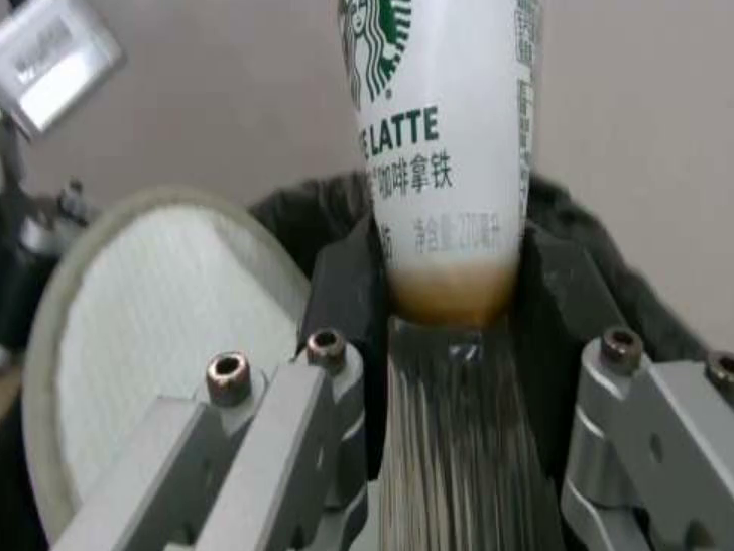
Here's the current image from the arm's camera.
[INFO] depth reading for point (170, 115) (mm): 716
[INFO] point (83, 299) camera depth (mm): 205
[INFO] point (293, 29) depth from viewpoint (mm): 724
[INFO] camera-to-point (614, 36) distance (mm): 656
